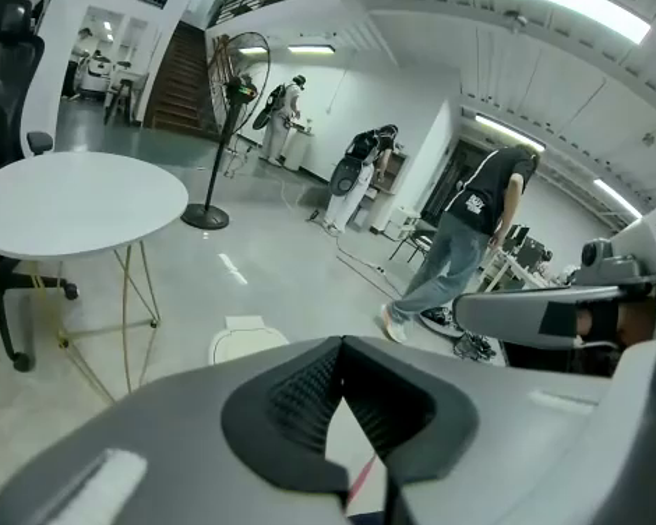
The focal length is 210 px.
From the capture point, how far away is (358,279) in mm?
1883

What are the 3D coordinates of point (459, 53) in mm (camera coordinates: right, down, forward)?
(1712, -2704, 1668)

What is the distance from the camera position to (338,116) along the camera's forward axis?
10.618ft

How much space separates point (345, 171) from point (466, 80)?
269.0cm

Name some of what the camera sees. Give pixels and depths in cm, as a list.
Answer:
- bin (247, 335): 52.7 cm

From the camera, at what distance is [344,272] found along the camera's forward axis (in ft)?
6.186

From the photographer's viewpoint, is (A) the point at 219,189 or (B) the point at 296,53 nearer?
(A) the point at 219,189

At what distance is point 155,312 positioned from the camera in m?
0.818

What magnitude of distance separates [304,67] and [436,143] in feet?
10.629

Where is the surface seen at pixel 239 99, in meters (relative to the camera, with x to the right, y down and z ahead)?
(-0.624, -1.082, 1.136)

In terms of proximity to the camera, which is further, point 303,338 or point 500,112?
point 500,112

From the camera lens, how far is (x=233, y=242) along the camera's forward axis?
61.39 inches

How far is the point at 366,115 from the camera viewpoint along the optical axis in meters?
2.962

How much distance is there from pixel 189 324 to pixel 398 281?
6.228ft

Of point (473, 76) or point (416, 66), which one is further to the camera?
point (416, 66)

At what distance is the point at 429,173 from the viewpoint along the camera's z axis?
367.5cm

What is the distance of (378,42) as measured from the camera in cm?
227.5

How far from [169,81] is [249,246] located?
13.352ft
